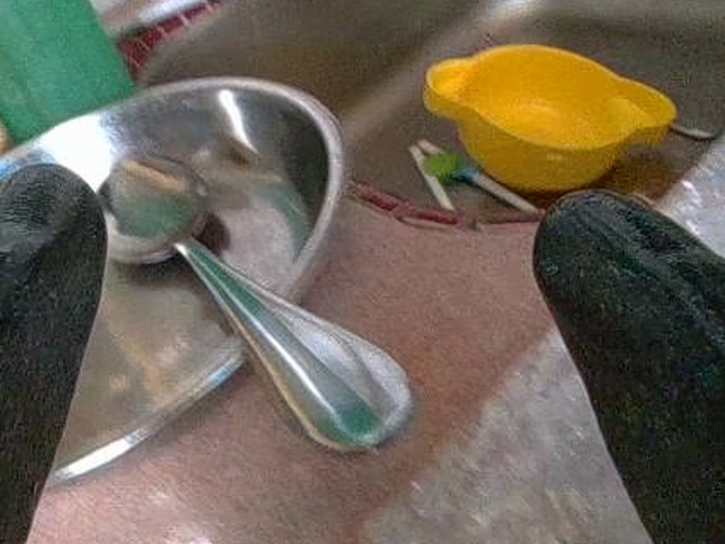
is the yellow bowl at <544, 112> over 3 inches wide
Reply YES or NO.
YES
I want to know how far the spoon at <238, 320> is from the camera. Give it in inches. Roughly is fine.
The depth of the spoon at <238, 320> is 6 inches.
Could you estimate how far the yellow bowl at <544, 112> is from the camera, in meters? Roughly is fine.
From where the picture was taken, the yellow bowl at <544, 112> is about 0.43 meters away.
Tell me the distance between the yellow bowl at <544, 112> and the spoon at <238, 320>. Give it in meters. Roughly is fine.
A string stretched from the yellow bowl at <544, 112> to the spoon at <238, 320> would measure 0.34 meters.
